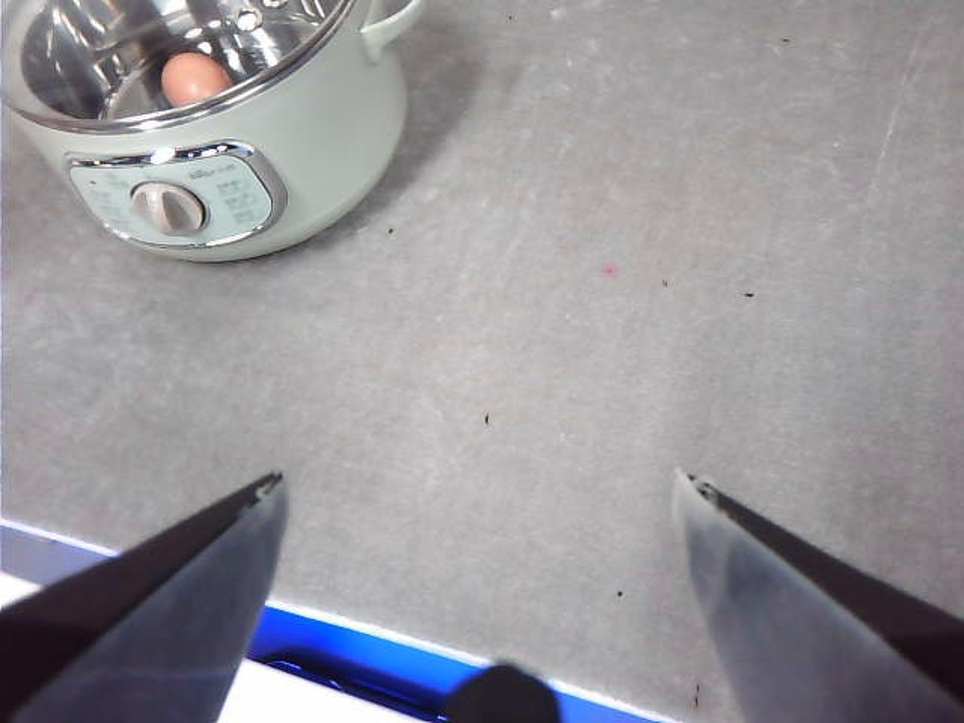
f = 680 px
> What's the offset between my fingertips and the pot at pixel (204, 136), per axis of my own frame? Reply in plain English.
The displacement from the fingertips to the pot in the end-effector frame is 155 millimeters left, 52 millimeters up and 270 millimeters forward.
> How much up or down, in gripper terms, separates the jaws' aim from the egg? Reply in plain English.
For the arm to point straight at the egg, its up/down shift in the gripper's own frame is 85 millimeters up.
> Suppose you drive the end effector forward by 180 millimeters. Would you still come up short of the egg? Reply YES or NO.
YES.
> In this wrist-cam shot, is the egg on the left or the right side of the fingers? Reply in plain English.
Relative to my fingers, the egg is on my left.
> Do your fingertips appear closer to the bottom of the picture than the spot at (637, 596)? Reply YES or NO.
NO.
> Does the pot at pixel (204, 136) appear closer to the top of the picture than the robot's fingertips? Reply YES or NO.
YES.
